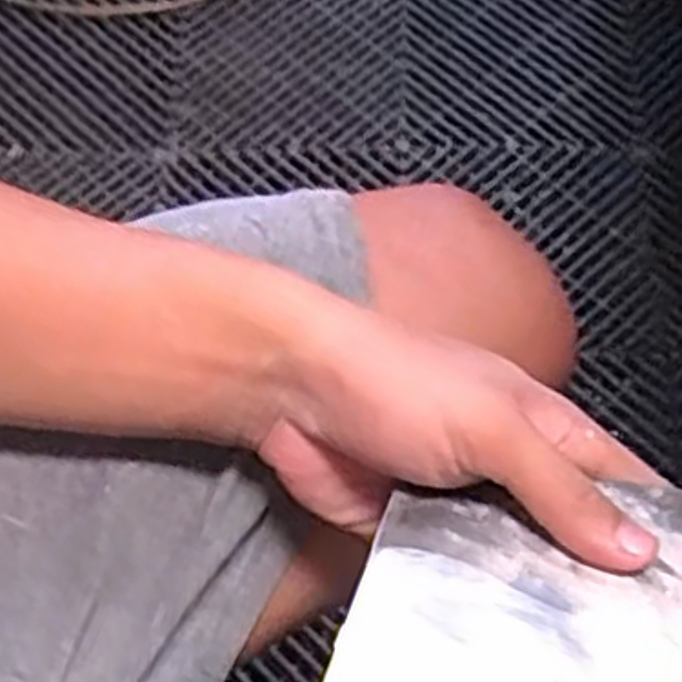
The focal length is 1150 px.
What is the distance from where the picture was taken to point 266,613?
0.444 metres

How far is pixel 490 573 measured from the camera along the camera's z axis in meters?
0.352

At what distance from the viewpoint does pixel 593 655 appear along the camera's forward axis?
33.6 cm

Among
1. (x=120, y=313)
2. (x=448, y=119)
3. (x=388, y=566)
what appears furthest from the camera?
(x=448, y=119)

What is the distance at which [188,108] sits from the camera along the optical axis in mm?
1041

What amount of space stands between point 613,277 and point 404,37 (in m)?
0.313

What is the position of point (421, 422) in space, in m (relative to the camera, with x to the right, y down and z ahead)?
(0.025, 0.025, 0.354)

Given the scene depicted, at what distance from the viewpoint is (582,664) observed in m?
0.333

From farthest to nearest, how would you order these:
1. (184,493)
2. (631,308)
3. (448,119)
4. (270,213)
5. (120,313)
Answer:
(448,119) → (631,308) → (270,213) → (184,493) → (120,313)

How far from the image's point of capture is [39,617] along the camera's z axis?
43.4 centimetres

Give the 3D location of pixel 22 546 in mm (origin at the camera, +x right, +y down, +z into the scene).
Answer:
(-116, 76, 430)

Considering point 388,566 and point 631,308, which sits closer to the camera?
point 388,566

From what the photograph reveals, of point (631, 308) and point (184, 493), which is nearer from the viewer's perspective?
point (184, 493)

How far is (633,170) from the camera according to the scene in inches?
37.72

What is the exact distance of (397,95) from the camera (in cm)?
103.1

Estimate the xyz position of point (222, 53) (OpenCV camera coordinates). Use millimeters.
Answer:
(-105, -260, 1073)

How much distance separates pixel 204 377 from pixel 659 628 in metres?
0.168

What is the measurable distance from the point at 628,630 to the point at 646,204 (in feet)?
2.112

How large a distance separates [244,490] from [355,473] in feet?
0.178

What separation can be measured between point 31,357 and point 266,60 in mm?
724

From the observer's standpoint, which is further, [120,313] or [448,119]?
[448,119]

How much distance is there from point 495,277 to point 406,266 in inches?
1.36

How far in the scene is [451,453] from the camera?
1.154 feet
